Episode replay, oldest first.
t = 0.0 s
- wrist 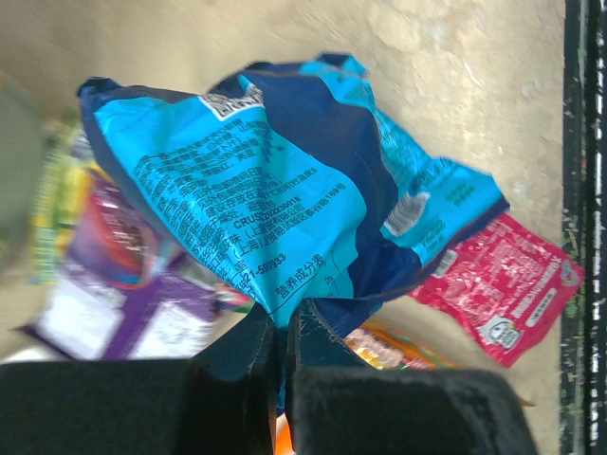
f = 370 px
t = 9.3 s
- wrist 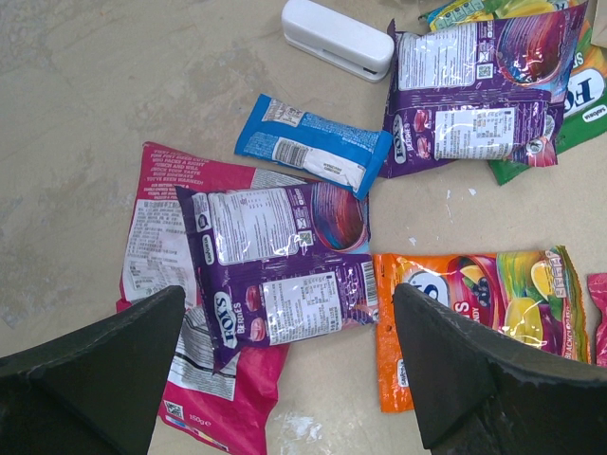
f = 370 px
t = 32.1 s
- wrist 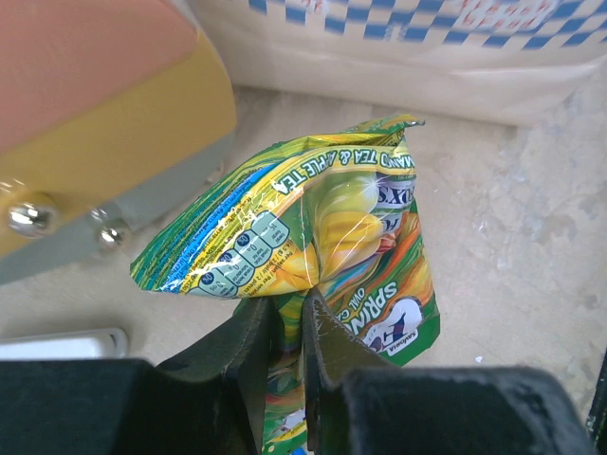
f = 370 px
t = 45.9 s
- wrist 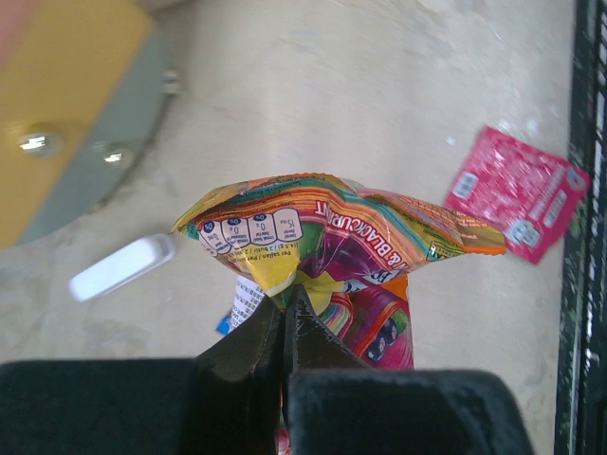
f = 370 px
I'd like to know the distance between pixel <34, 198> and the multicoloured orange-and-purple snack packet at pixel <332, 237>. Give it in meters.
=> about 0.271 m
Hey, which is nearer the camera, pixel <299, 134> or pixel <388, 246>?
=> pixel <388, 246>
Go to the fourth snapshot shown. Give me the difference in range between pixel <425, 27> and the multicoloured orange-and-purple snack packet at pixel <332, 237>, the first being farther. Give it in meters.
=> about 0.193 m
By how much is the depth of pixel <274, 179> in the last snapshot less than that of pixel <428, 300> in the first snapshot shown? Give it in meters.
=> 0.136 m
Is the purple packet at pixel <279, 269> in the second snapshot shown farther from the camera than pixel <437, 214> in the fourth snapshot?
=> yes
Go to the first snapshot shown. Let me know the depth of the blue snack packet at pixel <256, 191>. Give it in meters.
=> about 0.114 m
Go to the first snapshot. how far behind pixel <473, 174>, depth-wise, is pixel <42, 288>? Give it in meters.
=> about 0.108 m
